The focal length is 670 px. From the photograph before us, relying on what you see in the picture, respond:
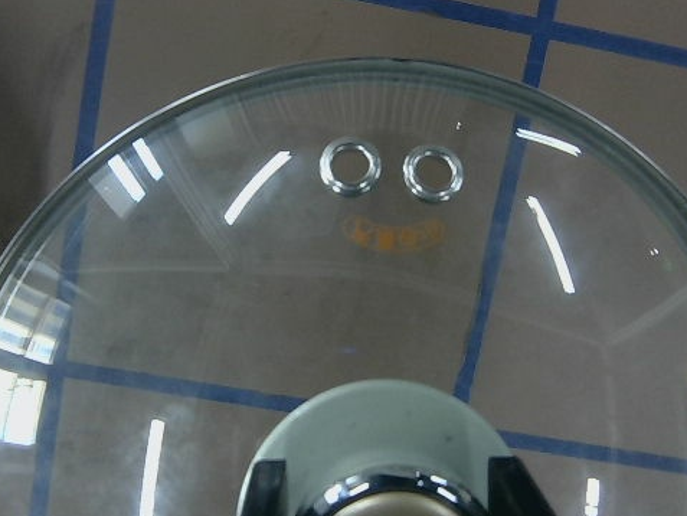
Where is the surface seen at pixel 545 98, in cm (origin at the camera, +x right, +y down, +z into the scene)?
(5.7, -4.5, 18.7)

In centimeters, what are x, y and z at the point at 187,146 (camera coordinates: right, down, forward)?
(-4.6, -3.3, 19.6)

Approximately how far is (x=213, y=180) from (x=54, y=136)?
0.19 meters

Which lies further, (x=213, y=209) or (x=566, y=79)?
(x=566, y=79)

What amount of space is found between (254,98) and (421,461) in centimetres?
11.1

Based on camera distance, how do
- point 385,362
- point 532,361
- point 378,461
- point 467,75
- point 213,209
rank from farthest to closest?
point 532,361 > point 385,362 > point 213,209 > point 467,75 > point 378,461

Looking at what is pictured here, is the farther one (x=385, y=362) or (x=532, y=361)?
(x=532, y=361)

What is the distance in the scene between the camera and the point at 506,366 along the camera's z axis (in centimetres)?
37.9

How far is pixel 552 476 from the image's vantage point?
1.292ft

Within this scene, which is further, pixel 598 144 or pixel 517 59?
pixel 517 59

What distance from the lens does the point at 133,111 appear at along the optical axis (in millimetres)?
359

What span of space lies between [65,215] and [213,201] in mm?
46

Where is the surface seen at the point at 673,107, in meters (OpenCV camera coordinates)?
(0.186, -0.085, 0.373)

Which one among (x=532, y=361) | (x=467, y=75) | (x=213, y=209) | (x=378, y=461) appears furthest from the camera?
(x=532, y=361)

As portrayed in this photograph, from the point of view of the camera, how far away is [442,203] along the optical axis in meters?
0.26

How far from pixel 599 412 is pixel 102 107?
32.1 centimetres

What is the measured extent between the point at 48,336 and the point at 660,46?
343 millimetres

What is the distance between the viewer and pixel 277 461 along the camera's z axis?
154 mm

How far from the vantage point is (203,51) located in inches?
13.97

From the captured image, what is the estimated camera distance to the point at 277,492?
13.9cm

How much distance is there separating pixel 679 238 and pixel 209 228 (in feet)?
0.48

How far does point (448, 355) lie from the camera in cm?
36.4

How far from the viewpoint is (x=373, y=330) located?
0.34m
